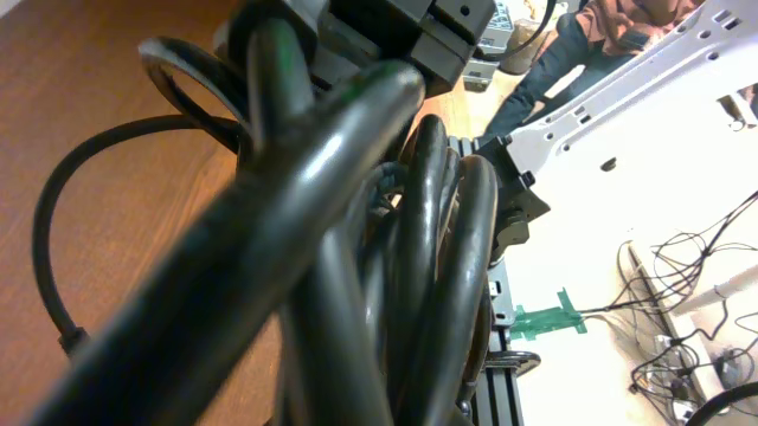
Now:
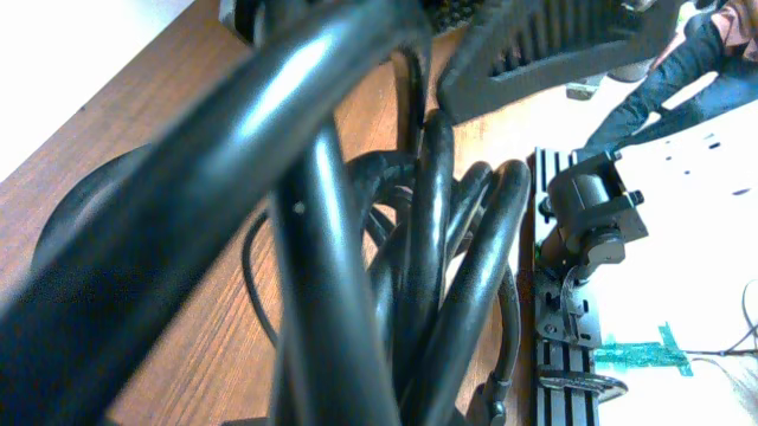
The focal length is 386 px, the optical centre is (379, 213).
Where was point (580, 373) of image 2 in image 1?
[499, 352]
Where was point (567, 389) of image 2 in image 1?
[489, 370]
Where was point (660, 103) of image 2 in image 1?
[543, 93]
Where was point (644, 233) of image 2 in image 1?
[546, 209]
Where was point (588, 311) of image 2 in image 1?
[500, 292]
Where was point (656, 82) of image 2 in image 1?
[538, 74]
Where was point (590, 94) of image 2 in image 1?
[485, 85]
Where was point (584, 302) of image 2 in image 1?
[497, 283]
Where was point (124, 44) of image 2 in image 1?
out of view
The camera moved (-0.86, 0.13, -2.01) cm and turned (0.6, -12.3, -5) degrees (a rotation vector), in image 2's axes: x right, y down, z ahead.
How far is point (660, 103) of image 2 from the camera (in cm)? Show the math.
In image 1: (543, 93)
Lens distortion: small
Without the rotation = (543, 93) rotated by (-0.6, 12.3, 5) degrees = (663, 103)
Parallax in x = 663 - 660 = 3 px, too small to triangulate
Depth ≈ 143.9 cm
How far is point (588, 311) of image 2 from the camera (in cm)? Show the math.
In image 1: (500, 292)
Lens distortion: small
Without the rotation = (500, 292) rotated by (-0.6, 12.3, 5) degrees = (591, 319)
Parallax in y = 319 - 311 = 8 px, too small to triangulate
Depth ≈ 42.1 cm
